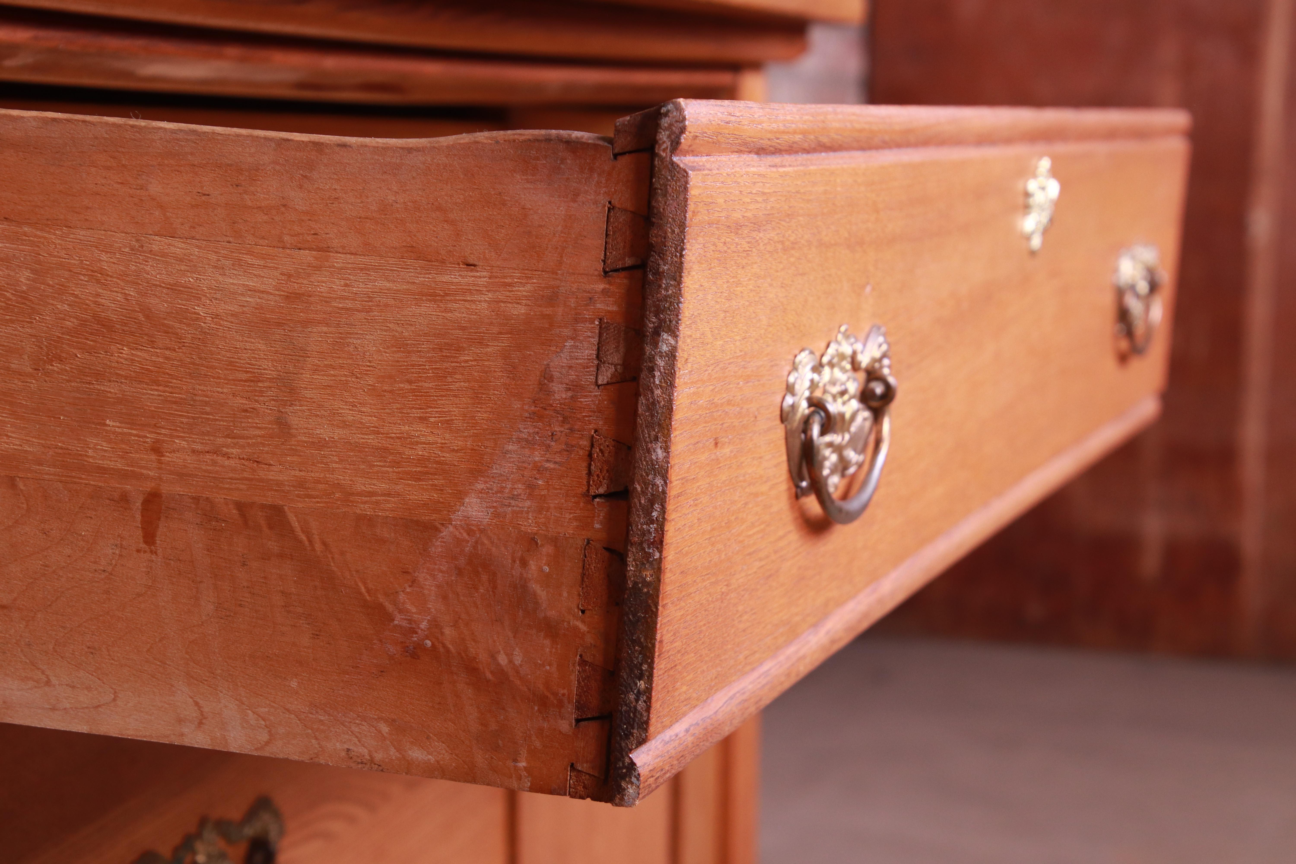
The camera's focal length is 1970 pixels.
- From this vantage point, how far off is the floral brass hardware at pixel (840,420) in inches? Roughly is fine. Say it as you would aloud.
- twenty-nine inches
